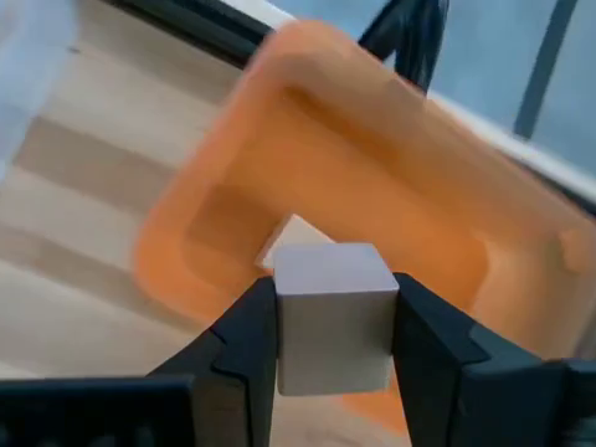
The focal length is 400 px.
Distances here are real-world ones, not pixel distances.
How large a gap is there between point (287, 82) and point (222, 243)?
0.302 ft

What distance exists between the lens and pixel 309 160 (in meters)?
0.23

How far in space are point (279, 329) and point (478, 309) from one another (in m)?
0.20

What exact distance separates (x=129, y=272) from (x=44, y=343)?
52 mm

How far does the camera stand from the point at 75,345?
19.5 cm

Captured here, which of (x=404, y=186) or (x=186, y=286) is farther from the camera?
(x=404, y=186)

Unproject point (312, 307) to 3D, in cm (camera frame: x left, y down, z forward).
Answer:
(-0.3, 1.9, 9.0)

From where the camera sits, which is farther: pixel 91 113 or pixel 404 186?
pixel 404 186

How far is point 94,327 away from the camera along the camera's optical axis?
19.8 cm

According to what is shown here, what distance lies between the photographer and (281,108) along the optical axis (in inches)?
8.84

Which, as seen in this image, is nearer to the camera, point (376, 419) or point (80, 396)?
point (80, 396)

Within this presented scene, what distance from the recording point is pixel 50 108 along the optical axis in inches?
7.90

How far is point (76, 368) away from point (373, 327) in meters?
0.17

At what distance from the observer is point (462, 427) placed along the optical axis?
6.3 cm

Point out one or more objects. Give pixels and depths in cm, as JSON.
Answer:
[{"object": "orange bin", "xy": [384, 162], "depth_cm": 23.6}, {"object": "plain light wood cube", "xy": [334, 316], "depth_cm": 9.1}]

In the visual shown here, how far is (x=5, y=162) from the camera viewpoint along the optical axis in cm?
19.4

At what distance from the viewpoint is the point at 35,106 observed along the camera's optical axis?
199mm

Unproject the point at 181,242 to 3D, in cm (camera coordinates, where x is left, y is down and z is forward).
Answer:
(6.1, 1.0, 21.1)
